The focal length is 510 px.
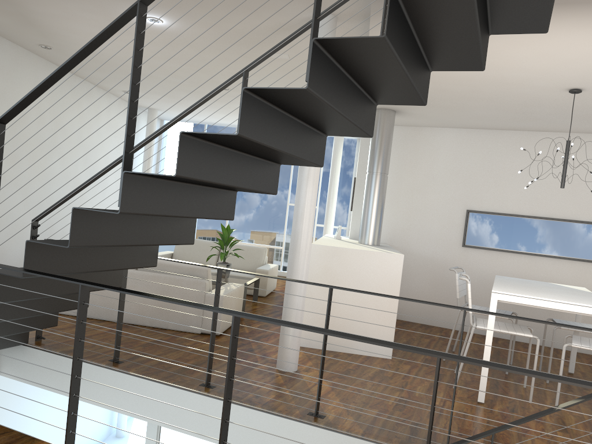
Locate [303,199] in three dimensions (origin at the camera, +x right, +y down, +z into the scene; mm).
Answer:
(52, -239, 3429)

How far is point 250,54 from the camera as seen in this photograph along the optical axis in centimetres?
447

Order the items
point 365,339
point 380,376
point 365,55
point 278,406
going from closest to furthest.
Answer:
1. point 365,339
2. point 365,55
3. point 278,406
4. point 380,376

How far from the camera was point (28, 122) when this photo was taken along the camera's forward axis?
17.4 feet

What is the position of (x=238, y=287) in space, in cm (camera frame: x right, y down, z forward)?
(-53, 48, 468)

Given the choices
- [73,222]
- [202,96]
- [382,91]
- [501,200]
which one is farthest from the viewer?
[202,96]

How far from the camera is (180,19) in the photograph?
3.80 meters

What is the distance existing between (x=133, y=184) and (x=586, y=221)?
4.72 meters

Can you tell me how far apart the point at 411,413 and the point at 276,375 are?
904mm

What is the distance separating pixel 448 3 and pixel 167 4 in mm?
2440

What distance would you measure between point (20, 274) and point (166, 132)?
22.6 ft

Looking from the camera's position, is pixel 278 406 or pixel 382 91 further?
pixel 278 406

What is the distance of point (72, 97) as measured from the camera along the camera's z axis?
6.05 metres

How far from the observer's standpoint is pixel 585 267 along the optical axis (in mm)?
5150

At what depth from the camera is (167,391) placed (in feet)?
9.95

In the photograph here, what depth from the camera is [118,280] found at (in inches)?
123

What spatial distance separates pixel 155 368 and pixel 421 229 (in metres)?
3.53

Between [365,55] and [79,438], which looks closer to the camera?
[365,55]

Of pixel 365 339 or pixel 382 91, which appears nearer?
pixel 365 339

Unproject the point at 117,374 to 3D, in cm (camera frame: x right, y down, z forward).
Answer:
(-111, 86, 318)

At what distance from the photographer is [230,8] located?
11.4 feet

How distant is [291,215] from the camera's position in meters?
8.63

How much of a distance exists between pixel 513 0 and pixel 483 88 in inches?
81.7
